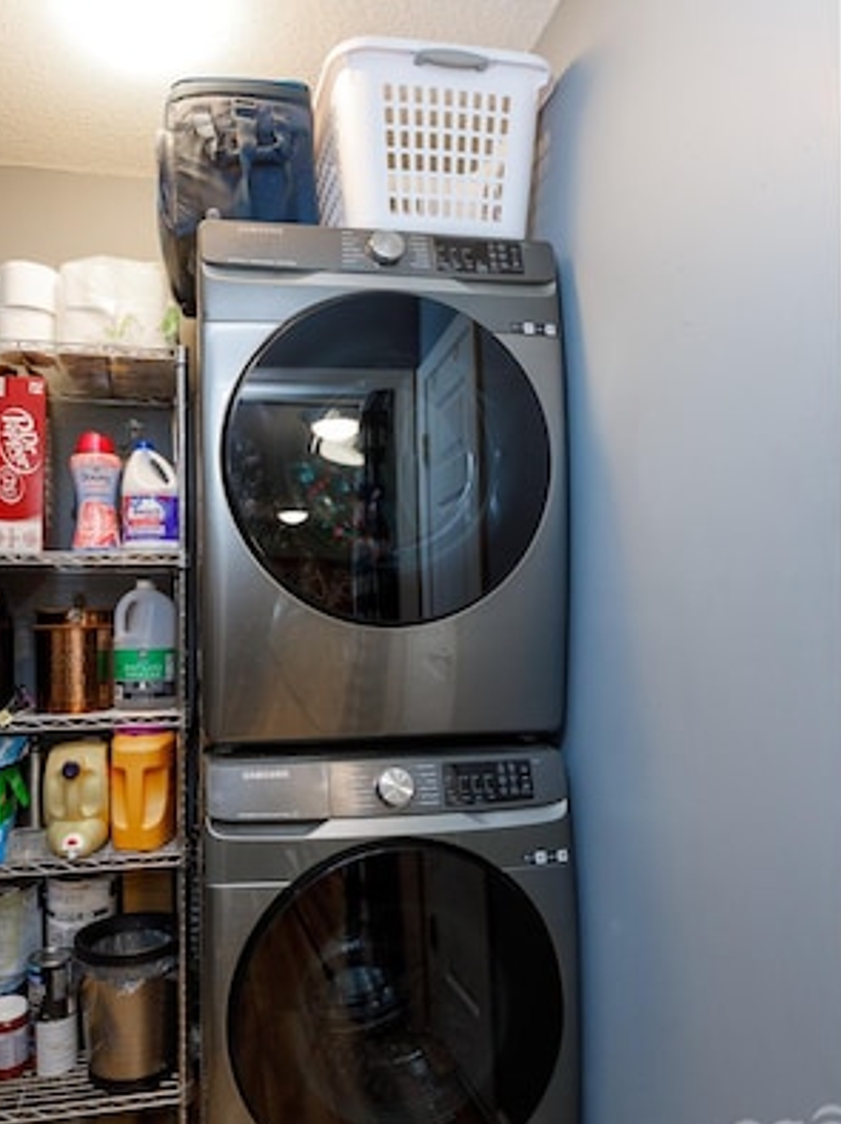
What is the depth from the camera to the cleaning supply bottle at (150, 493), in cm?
163.1
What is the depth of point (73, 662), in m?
1.708
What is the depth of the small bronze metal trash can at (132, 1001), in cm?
155.8
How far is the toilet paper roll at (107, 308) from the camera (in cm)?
167.3
